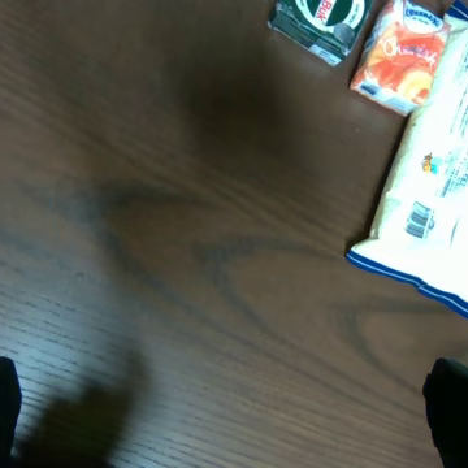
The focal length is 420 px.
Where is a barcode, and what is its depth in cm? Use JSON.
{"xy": [419, 219], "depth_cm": 29.5}
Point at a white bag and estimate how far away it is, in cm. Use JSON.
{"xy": [454, 242], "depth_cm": 29.3}
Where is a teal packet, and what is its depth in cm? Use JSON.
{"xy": [321, 24], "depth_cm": 29.0}
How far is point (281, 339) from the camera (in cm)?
29.7
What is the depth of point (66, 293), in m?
0.263
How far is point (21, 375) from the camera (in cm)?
25.4
